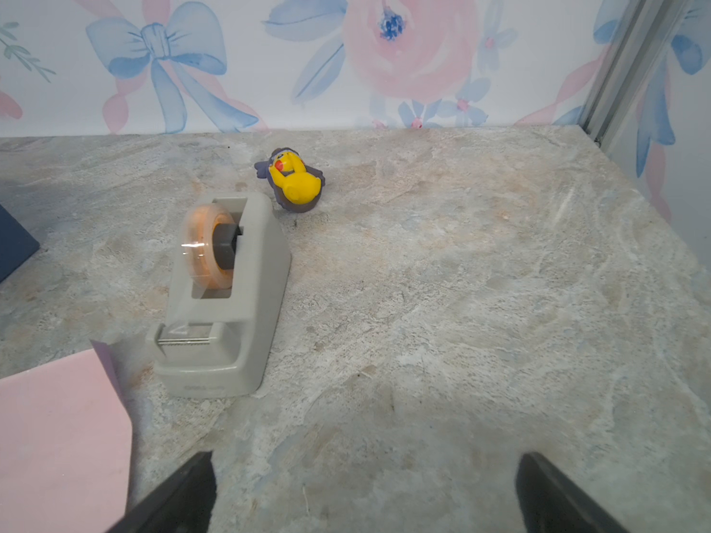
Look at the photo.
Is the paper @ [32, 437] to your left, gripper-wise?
Yes.

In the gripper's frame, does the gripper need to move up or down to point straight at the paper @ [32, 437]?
Down.

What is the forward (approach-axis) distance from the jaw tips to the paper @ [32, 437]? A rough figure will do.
Approx. 6 cm.

